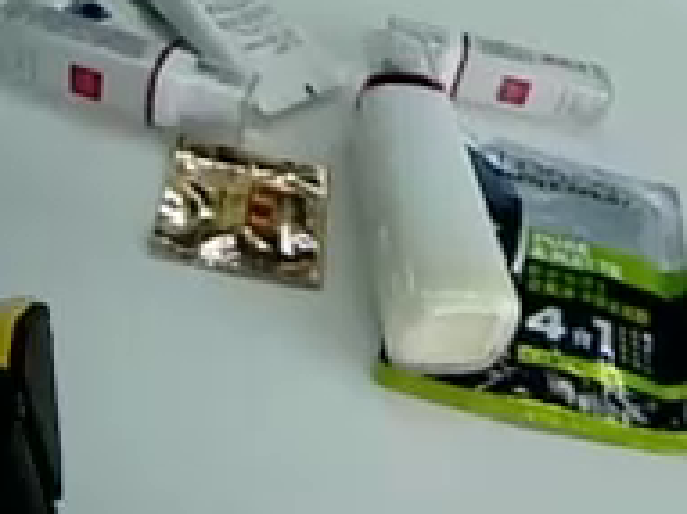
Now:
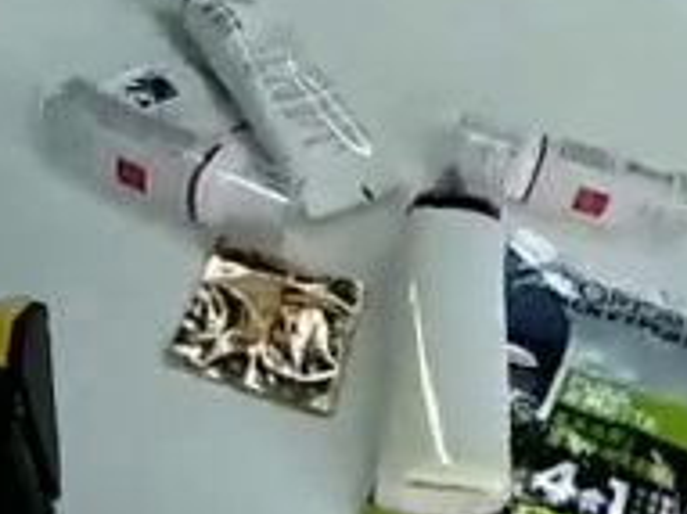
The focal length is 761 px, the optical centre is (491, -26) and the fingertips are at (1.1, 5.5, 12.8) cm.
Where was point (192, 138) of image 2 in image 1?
[143, 44]
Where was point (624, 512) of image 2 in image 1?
[612, 347]
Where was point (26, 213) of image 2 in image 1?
out of view
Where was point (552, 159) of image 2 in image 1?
[474, 55]
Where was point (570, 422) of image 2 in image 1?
[543, 273]
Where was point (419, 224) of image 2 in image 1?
[378, 105]
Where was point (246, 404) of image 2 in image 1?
[236, 283]
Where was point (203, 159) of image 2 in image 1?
[155, 64]
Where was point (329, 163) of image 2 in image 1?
[273, 63]
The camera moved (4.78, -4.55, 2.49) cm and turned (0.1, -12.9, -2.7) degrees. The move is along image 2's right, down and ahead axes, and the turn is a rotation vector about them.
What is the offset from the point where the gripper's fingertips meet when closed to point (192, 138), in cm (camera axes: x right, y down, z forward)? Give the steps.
In image 1: (143, 44)
Lens distortion: noticeable, but triangulation still works here
Without the rotation = (143, 44) rotated by (-0.1, 12.9, 2.7) degrees = (331, 29)
Parallax in x = 331 - 192 = 139 px
Pixels from centre = 331 - 491 = -160 px
Depth = (focal length * move right - pixels from centre * move ahead) / parallax = (761 * 4.78 - (-160) * 2.49) / 139 = (3637.58 - (-398.4)) / 139 = 4035.98 / 139 = 29.0 cm
Right of the camera ≈ -12.3 cm
Down from the camera ≈ 6.8 cm
From the fingertips = (right, down, depth) - fingertips = (-12.3, 6.8, 29.0) - (1.1, 5.5, 12.8) = (-13.4, 1.3, 16.2) cm
Between the fingers? no
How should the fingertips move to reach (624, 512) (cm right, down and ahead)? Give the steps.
In image 1: (612, 347)
Lens distortion: too large to triangulate
Estimated depth ≈ 21.2 cm
Right of the camera ≈ 4.6 cm
Down from the camera ≈ 18.7 cm
From the fingertips = (right, down, depth) - fingertips = (4.6, 18.7, 21.2) - (1.1, 5.5, 12.8) = (3.5, 13.2, 8.4) cm
Between the fingers? no
